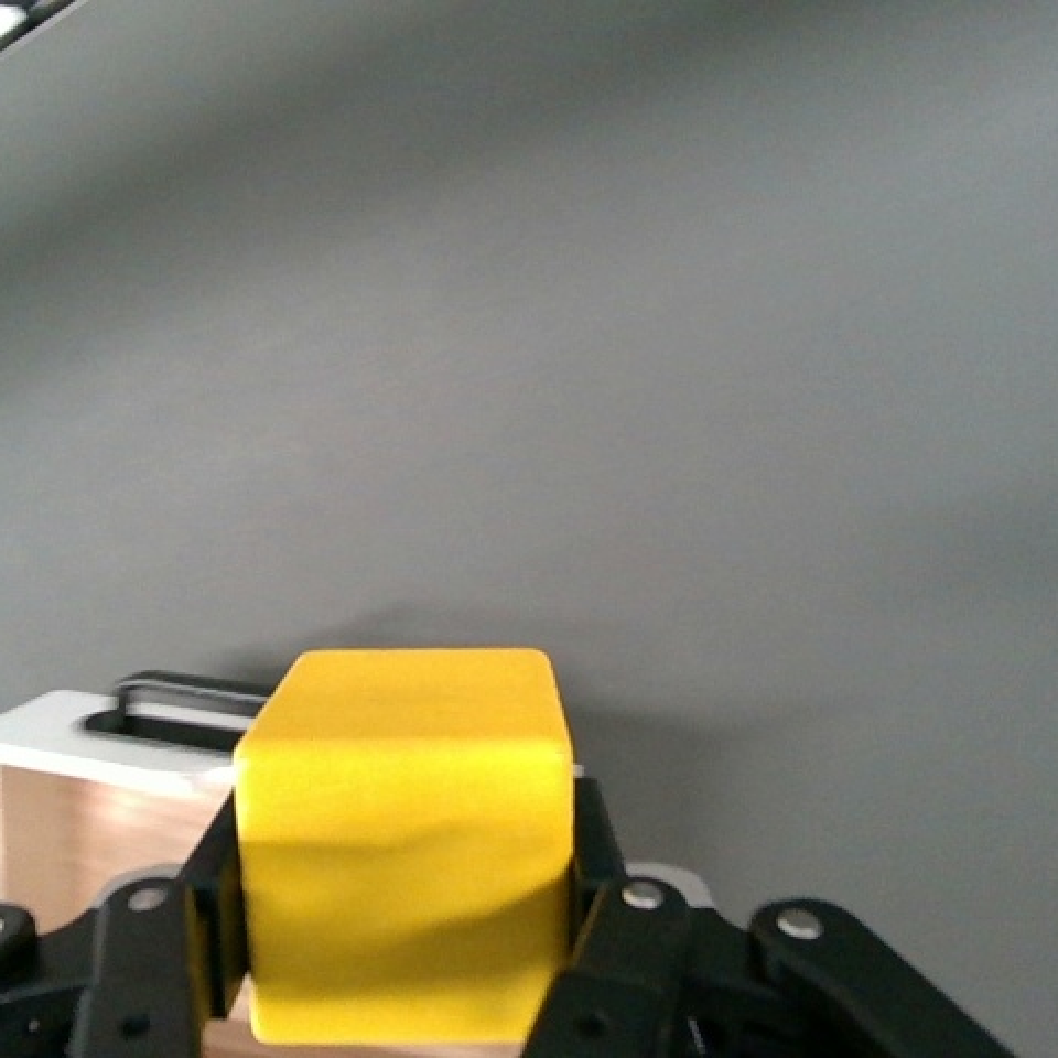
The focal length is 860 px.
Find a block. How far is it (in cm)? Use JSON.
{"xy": [402, 776], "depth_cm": 11.9}
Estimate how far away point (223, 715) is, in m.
0.433
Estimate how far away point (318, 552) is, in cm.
55.9
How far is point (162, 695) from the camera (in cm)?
44.2
